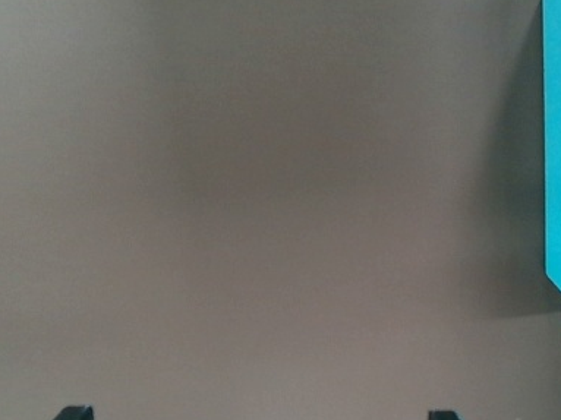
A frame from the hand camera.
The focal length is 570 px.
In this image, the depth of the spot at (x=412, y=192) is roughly 58.2 cm.
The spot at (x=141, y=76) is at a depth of 55.7 cm.
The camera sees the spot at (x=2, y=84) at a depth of 56.0 cm.
